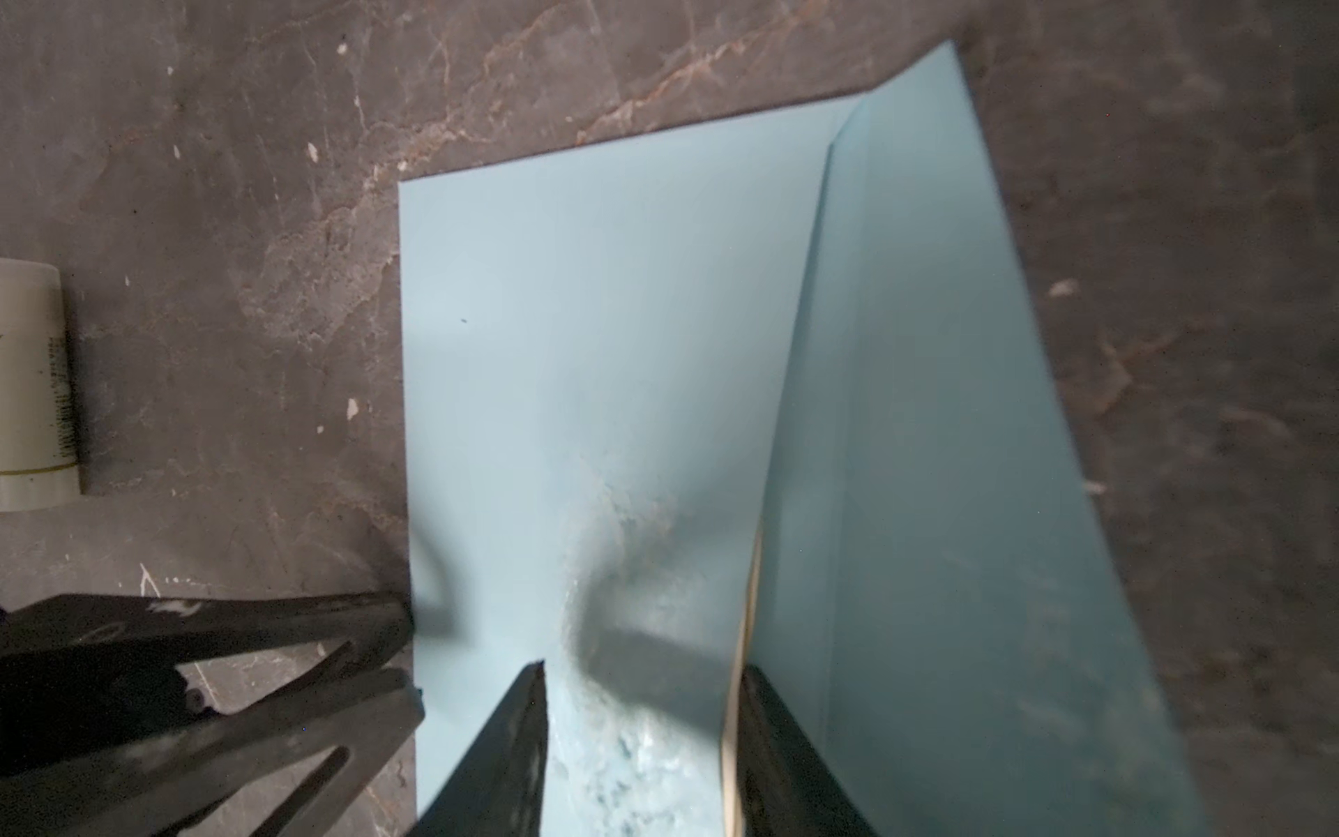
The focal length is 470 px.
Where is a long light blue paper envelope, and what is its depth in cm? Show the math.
Pixel: (607, 271)
Endpoints: (414, 603), (1067, 437)
Apparent size = √((1067 - 414)² + (603 - 437)²) = 674 px
Actual size ≈ 15.0 cm
Depth = focal length × actual size / apparent size = 470 × 15.0 / 674 = 10.5 cm
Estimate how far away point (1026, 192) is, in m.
0.072
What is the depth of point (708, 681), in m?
0.100
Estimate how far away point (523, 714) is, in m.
0.078
